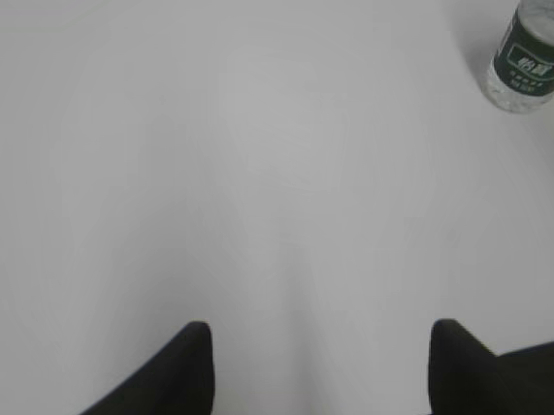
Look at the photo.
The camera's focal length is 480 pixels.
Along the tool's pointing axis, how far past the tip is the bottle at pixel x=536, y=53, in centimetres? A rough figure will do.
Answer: 27 centimetres
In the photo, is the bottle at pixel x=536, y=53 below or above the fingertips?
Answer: above
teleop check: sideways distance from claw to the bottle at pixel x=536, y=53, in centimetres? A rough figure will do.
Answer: 16 centimetres right
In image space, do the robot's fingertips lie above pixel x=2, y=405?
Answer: yes
